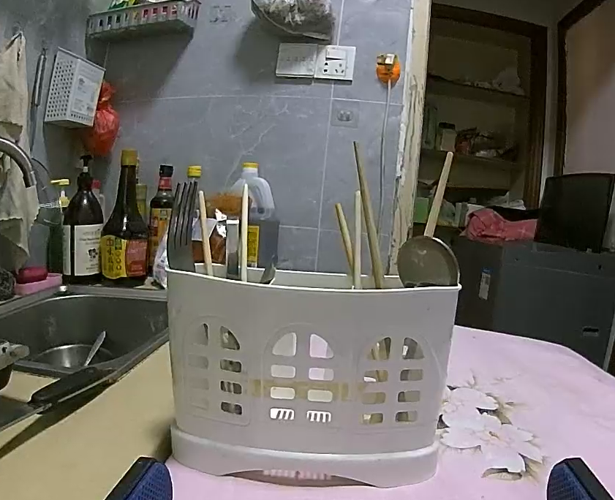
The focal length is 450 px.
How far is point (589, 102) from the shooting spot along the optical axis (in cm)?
160.9

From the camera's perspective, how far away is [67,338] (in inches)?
29.19

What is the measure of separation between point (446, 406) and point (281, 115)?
0.764 m

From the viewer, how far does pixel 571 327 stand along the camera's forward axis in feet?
4.238

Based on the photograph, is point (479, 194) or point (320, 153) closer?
point (320, 153)

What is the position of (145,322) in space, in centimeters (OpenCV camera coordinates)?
(-28.8, 11.8, 75.4)

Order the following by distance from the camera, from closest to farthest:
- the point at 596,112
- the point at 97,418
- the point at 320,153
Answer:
the point at 97,418 → the point at 320,153 → the point at 596,112

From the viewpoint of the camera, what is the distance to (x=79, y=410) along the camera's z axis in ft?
1.024

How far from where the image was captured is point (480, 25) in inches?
80.51

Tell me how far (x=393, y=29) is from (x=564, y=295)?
38.33 inches

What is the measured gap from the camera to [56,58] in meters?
0.786

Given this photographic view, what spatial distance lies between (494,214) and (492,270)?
71.8cm

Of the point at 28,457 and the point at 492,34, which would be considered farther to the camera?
the point at 492,34

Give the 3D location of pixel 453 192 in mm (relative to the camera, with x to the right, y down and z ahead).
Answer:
(725, -306, 2177)

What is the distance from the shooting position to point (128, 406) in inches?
13.05

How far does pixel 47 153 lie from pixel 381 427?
0.900 m

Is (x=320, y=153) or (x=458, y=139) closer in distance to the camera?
(x=320, y=153)

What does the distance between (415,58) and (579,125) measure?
1232 millimetres

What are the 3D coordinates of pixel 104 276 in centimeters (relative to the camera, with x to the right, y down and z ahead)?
(-40.7, 3.9, 83.9)

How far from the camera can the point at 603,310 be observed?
50.56 inches

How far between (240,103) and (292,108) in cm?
11.8

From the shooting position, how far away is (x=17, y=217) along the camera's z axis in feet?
2.218

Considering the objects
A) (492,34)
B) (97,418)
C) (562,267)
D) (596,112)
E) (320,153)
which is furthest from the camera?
(492,34)
